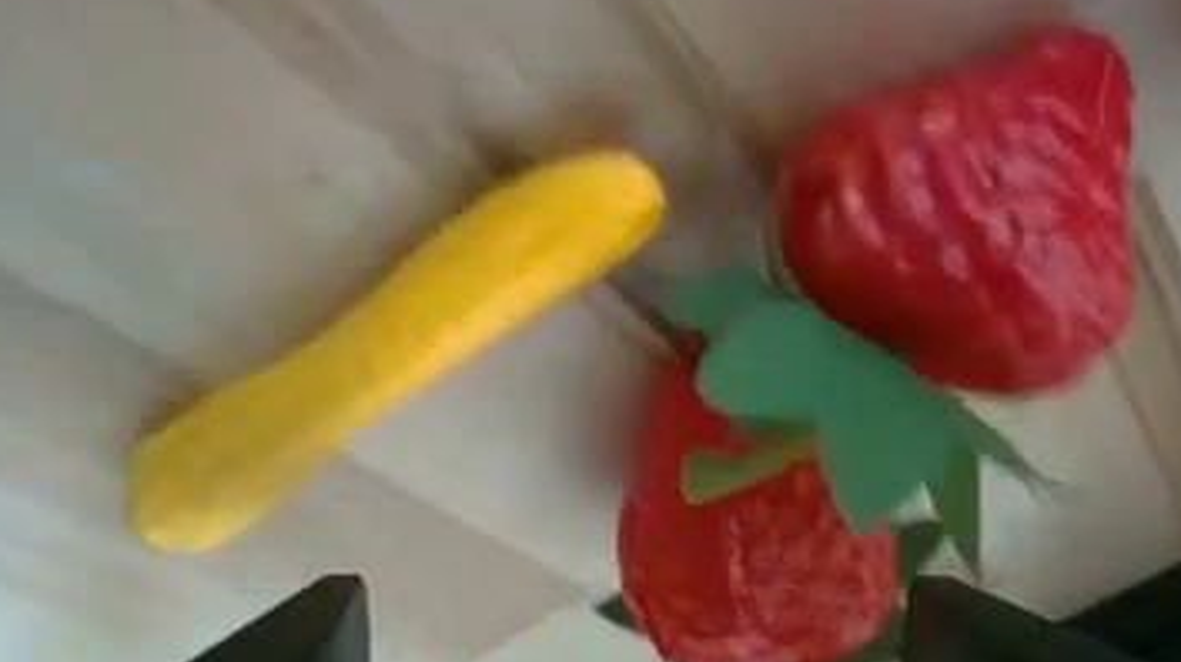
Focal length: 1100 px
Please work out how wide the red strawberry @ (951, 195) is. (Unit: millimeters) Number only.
31

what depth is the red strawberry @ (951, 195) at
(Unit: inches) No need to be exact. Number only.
4

